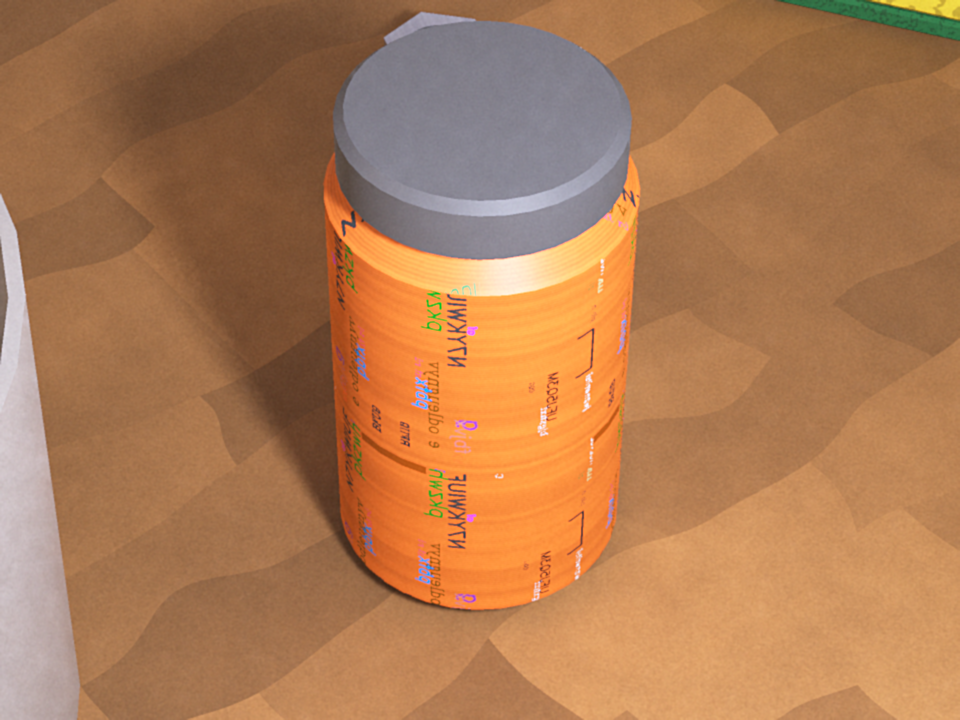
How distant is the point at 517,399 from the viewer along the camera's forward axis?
479 millimetres

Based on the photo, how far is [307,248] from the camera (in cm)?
61.3

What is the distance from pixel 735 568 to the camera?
1.777 ft

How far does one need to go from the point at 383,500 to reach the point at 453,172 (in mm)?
89

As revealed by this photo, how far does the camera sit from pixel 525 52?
18.76 inches

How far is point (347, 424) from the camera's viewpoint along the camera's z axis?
508 millimetres

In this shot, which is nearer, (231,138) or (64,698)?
(64,698)

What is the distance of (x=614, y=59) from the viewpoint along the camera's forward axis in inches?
26.23

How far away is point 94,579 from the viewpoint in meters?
0.538

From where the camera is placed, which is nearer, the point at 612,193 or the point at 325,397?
the point at 612,193

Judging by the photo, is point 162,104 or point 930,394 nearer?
point 930,394

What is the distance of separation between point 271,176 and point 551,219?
0.194m

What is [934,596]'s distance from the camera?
1.760 ft

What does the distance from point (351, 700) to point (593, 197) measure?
0.128m

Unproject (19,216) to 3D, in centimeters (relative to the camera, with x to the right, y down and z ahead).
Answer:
(-11.7, -3.7, 62.0)

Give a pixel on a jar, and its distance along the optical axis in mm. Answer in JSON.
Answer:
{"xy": [480, 309], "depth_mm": 460}

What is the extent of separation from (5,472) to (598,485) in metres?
0.142

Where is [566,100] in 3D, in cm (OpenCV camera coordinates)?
(1.7, -5.0, 46.7)
